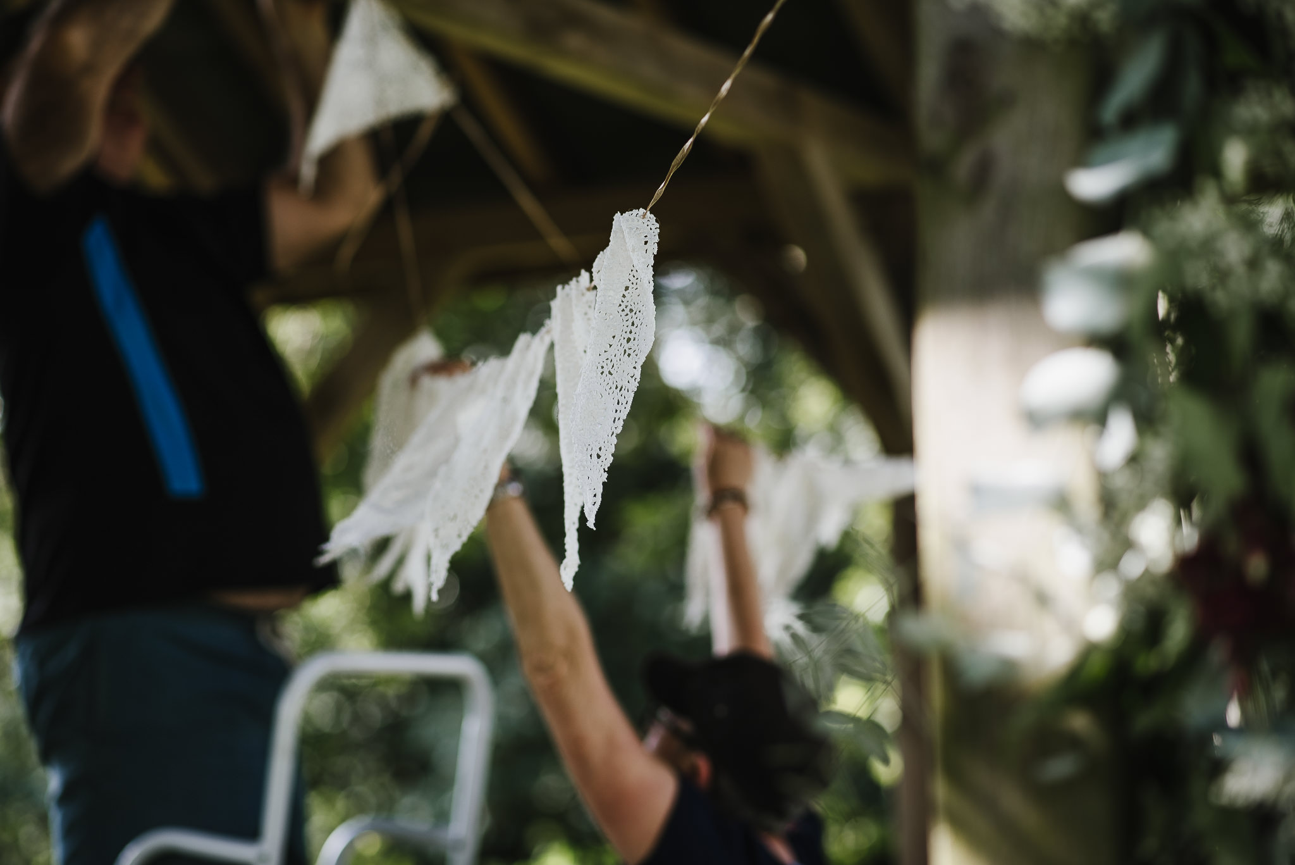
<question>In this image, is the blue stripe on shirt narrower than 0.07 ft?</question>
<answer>no</answer>
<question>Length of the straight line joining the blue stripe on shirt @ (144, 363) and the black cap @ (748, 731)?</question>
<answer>roughly 2.7 ft</answer>
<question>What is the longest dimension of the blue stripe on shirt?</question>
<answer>roughly 1.1 ft</answer>
